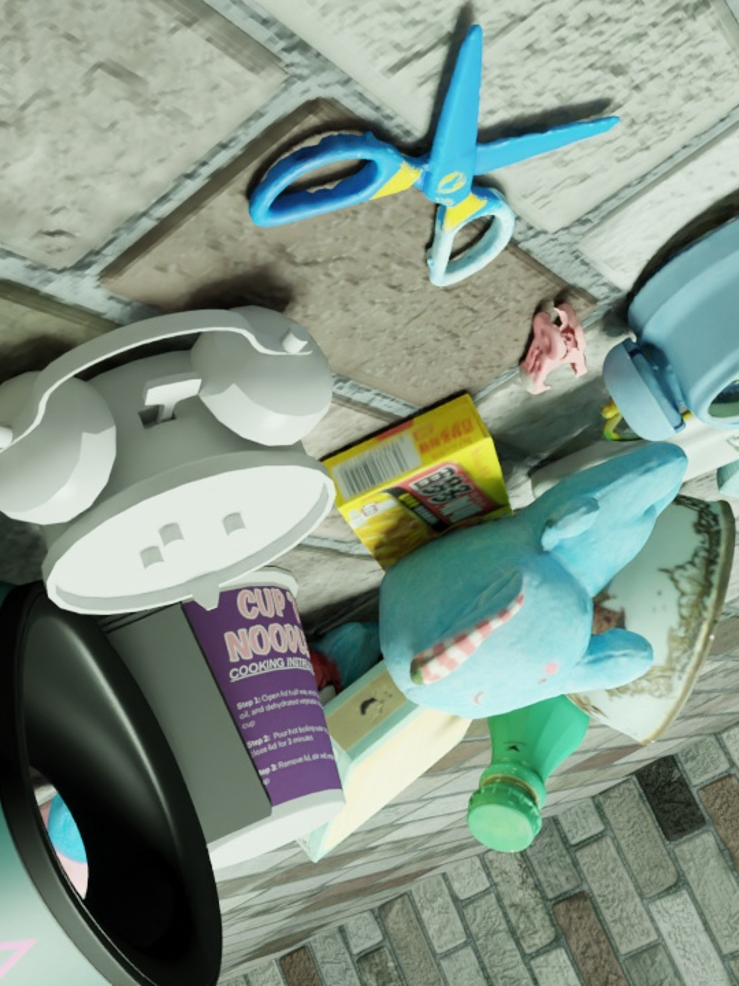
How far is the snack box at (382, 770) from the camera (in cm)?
80.4
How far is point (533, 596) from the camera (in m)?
0.561
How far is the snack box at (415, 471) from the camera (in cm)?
61.9
